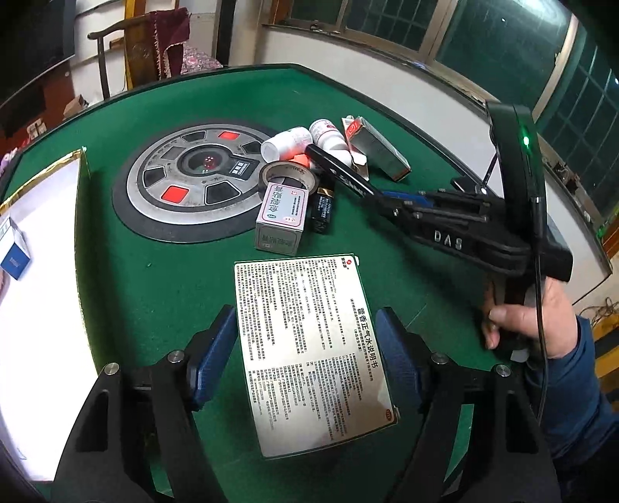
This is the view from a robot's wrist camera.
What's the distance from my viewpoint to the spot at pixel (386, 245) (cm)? Estimated at 22.2 cm.
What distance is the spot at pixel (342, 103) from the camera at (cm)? That's 43.0 cm.
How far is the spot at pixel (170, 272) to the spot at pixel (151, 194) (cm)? The distance is about 9.8 cm.
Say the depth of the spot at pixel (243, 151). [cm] The camera is 26.3 cm from the spot at pixel (243, 151).
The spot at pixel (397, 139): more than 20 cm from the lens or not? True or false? True.
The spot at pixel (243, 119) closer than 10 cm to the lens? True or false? False.
